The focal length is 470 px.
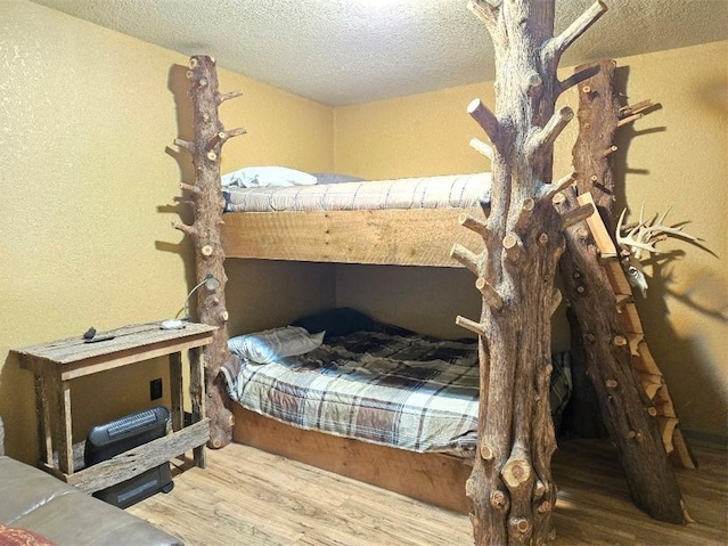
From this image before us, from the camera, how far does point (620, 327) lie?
2.02 m

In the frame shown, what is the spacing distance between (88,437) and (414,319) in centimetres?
240

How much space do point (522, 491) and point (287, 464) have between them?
1.35 m

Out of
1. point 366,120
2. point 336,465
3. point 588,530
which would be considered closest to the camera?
point 588,530

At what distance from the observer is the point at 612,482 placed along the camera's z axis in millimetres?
2343

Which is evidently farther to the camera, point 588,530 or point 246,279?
point 246,279

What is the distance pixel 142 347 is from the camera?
2204 millimetres

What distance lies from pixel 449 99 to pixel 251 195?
5.78ft

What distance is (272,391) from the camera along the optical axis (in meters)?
2.57

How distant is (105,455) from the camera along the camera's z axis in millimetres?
2065

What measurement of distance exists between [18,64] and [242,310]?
184 cm

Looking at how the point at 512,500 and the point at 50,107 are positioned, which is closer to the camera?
the point at 512,500

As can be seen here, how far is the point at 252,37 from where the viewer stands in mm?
2574

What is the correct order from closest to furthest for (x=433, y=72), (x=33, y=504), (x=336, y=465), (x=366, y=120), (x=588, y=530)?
(x=33, y=504)
(x=588, y=530)
(x=336, y=465)
(x=433, y=72)
(x=366, y=120)

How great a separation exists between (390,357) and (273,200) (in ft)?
4.17

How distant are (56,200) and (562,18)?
272 centimetres

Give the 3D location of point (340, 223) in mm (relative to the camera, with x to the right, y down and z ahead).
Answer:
(-120, -245, 2328)

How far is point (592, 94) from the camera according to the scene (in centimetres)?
286

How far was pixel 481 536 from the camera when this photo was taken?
5.65 feet

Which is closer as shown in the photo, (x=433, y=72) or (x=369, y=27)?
(x=369, y=27)

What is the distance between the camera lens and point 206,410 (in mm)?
2751

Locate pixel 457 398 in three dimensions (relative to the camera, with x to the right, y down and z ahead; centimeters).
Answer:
(44, 60, 222)

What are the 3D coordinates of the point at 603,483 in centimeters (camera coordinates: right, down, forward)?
(120, 106, 234)
